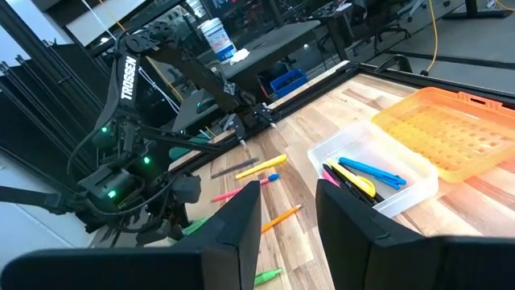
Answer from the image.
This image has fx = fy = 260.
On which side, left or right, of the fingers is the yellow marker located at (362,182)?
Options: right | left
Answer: right
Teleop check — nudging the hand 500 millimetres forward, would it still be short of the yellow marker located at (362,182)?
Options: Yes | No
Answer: No
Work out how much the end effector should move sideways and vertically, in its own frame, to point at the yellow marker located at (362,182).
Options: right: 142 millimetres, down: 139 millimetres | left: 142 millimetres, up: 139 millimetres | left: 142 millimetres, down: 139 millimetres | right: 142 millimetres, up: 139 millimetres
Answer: right: 142 millimetres, down: 139 millimetres
